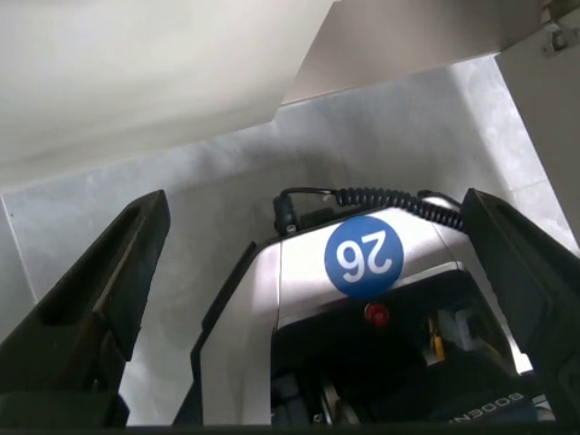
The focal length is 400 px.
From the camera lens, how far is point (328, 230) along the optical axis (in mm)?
474

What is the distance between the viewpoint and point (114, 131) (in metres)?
0.397

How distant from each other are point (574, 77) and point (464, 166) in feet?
0.795

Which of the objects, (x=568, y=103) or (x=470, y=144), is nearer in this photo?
(x=568, y=103)

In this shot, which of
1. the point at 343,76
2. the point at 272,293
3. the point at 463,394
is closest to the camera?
the point at 463,394

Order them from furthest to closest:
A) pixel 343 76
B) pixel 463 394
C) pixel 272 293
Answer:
pixel 343 76 → pixel 272 293 → pixel 463 394

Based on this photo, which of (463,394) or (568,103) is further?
(568,103)

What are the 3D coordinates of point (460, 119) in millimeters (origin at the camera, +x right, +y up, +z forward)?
(330, 190, 762)

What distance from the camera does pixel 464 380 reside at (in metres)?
0.350

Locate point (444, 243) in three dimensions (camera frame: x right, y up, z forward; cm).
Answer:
(19.4, -3.3, 49.6)

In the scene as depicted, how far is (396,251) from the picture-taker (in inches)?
19.11

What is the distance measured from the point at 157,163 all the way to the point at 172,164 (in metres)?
0.023

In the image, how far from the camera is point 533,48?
1.935ft

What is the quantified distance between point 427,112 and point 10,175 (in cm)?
67.6

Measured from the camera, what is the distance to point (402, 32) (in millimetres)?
582

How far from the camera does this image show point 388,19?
1.865ft

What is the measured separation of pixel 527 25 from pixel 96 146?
621 millimetres

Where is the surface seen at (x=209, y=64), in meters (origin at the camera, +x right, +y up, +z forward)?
(-0.058, 0.110, 0.285)

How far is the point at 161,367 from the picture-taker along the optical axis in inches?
26.65

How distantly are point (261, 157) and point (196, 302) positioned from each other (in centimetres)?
27.6

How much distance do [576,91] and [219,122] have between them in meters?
0.502

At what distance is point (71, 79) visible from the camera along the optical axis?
0.786 ft

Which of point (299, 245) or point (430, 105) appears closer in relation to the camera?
point (299, 245)
